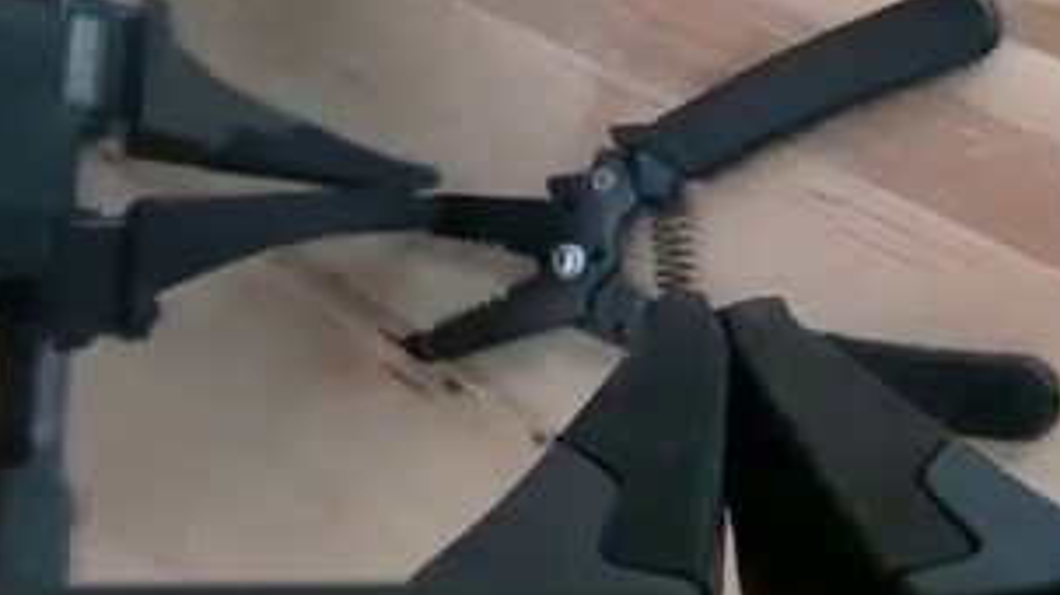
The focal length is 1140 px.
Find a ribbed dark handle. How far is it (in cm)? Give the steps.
Position in the image: (939, 29)
Edges: (652, 153), (993, 7)
Span in the image = sqrt((993 - 652)^2 + (153 - 7)^2) = 371 px
Physical span: about 8.6 cm
Distance from the camera = focal length * physical span / span in the image = 1140 * 8.6 / 371 = 26.4 cm
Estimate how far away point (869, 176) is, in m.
0.27
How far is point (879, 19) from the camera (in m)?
0.27
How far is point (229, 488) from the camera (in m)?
0.31
